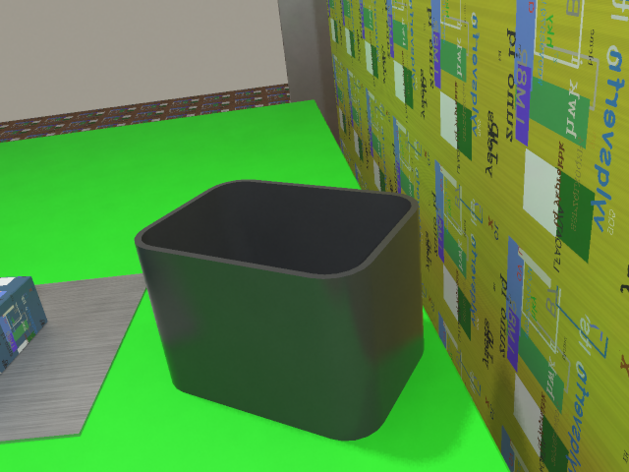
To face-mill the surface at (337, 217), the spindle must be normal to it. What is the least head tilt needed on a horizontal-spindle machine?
0°
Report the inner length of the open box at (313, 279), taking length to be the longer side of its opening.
16.6cm
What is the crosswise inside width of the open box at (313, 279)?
11.8cm
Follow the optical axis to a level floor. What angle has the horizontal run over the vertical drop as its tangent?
64°
